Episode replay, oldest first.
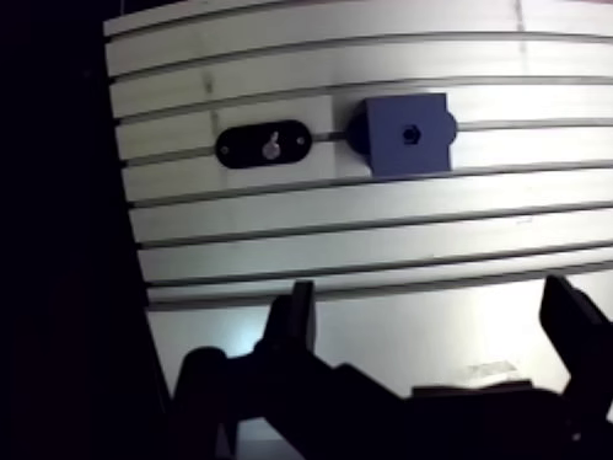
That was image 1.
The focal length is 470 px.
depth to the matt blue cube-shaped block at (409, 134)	17 inches
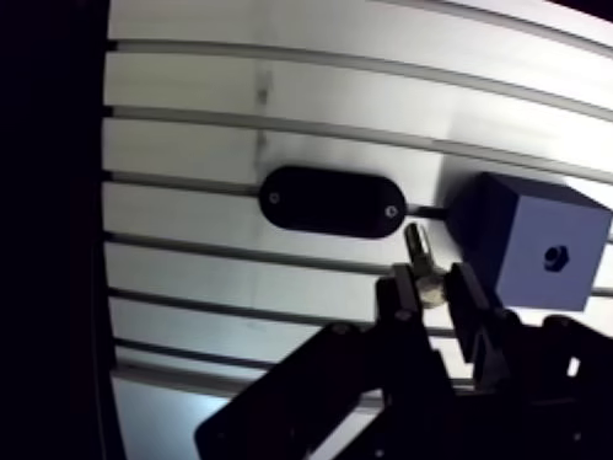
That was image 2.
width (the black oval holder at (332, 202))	2 inches
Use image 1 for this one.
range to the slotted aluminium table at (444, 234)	21 inches
